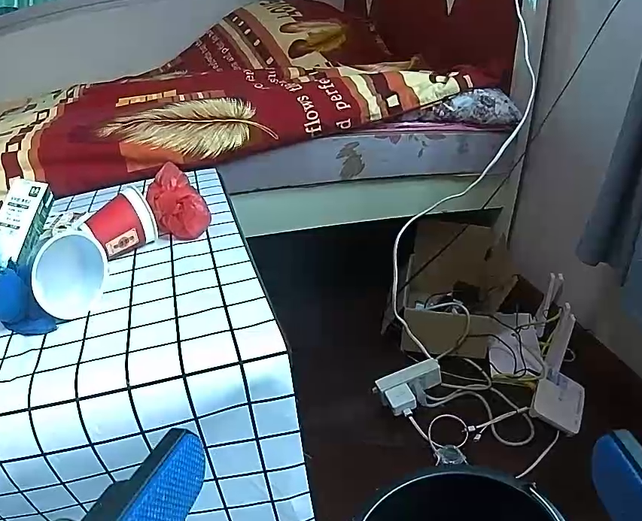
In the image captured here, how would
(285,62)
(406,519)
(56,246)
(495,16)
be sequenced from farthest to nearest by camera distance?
(285,62)
(495,16)
(406,519)
(56,246)

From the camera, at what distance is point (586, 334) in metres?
0.937

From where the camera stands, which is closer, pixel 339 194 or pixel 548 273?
pixel 339 194

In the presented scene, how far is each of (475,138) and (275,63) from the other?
0.838 metres

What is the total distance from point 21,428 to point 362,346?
0.828 meters

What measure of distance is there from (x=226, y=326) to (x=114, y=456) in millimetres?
148

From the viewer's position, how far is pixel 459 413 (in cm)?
83.9

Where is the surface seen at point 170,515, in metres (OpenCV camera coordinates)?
(-0.038, 0.059, 0.094)

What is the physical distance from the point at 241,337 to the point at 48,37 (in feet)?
7.317

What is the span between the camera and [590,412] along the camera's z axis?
812 millimetres

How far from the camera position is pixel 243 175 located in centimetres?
88.0

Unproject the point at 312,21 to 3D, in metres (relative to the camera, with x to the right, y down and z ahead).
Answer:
(-0.061, -0.895, 1.569)

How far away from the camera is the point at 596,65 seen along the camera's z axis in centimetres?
80.5

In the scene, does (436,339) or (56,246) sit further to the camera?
(436,339)

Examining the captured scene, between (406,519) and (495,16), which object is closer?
(406,519)

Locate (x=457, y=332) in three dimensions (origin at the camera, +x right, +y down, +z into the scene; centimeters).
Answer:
(29.5, 15.6, 96.4)

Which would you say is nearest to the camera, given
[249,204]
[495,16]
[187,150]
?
[187,150]

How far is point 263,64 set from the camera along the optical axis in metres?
1.527

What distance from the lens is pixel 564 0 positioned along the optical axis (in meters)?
0.846

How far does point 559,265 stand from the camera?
40.12 inches

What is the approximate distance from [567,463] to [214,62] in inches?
68.39

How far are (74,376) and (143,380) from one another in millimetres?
64

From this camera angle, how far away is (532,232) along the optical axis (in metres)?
1.101
